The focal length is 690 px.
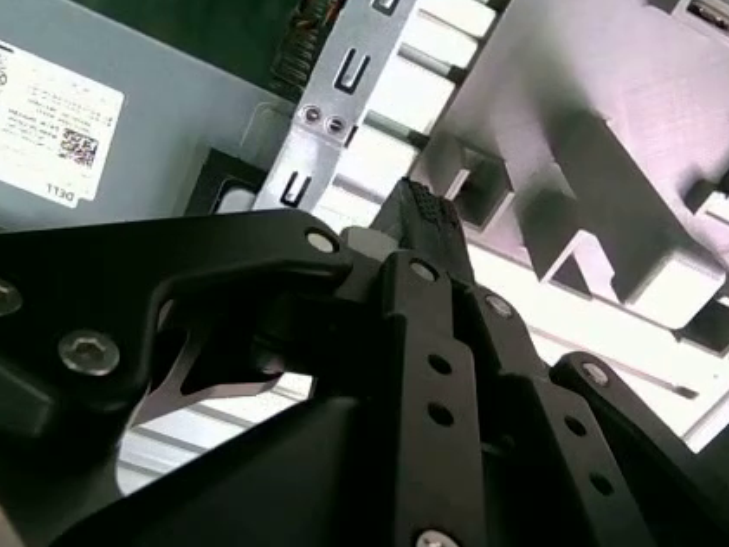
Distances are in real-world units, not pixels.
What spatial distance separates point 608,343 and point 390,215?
32.6cm

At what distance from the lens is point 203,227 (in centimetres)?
10.6

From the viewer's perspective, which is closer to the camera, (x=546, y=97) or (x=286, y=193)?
(x=286, y=193)

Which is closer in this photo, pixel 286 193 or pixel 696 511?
pixel 696 511

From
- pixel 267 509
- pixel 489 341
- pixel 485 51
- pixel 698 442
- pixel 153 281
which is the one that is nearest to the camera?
pixel 267 509

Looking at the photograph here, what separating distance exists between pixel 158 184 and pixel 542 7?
0.21m

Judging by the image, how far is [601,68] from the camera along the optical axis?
1.108 feet

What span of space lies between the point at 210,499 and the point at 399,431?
0.02 meters

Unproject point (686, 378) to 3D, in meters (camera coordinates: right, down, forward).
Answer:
(0.216, 0.070, 0.457)

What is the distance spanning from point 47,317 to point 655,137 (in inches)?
13.60

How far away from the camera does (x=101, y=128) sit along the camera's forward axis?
7.74 inches

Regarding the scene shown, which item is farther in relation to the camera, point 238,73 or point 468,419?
point 238,73

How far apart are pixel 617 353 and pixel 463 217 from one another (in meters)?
0.17

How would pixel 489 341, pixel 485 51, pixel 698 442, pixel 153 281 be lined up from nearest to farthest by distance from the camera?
pixel 153 281
pixel 489 341
pixel 485 51
pixel 698 442

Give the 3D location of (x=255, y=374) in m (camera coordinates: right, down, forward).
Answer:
(-0.018, 0.016, 0.111)

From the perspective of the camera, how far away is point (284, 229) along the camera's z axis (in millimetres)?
116

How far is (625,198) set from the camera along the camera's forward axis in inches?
11.14

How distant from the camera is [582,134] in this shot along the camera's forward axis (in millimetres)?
346

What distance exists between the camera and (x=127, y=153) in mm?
200

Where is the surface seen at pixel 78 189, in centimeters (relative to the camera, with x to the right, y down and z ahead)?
(-8.7, -2.5, 20.7)

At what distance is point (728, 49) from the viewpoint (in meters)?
0.33

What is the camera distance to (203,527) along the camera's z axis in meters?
0.07

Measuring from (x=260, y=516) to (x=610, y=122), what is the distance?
0.33m
